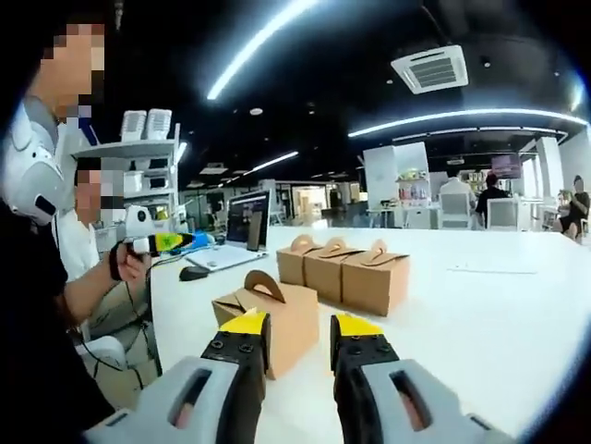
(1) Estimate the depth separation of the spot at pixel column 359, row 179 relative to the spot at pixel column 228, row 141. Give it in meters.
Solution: About 1.55 m.
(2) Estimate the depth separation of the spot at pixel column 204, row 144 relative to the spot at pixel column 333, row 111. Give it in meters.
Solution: About 0.85 m.
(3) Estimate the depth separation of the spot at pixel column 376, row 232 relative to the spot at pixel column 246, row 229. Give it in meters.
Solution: About 0.20 m.
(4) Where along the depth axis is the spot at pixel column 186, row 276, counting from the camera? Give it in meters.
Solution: It's 0.50 m away.
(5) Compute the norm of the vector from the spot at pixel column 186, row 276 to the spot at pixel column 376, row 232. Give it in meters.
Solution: Somewhere around 0.94 m.
